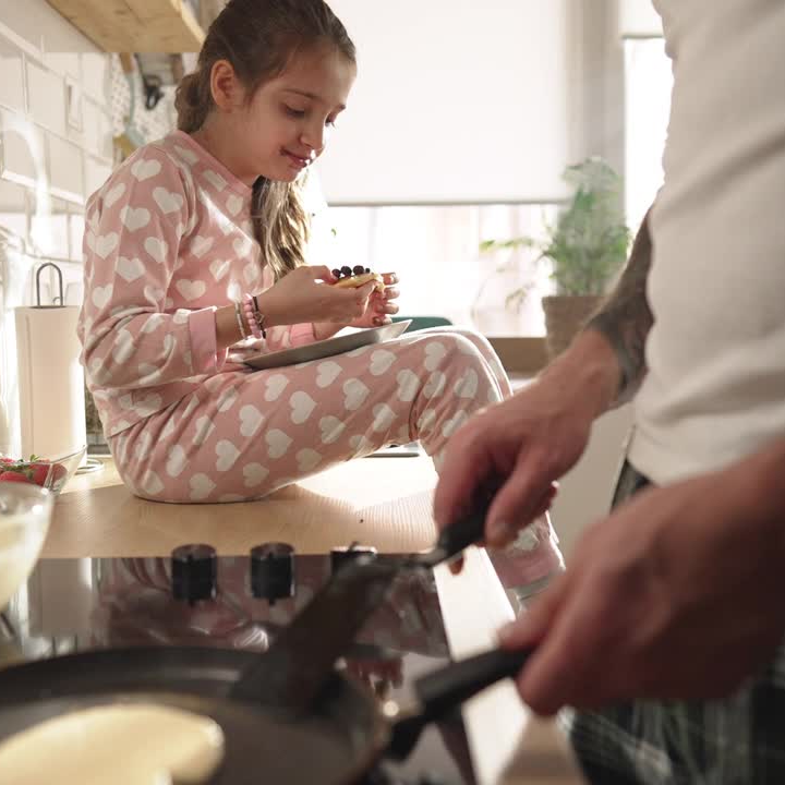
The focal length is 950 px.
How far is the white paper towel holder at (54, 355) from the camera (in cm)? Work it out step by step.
Opposite edges: (57, 264), (68, 475)
Actual span: about 34.2 cm
Apparent span = sqrt((68 - 57)^2 + (475 - 264)^2) = 211 px
Depth = focal length * actual span / apparent span = 950 * 34.2 / 211 = 154.0 cm
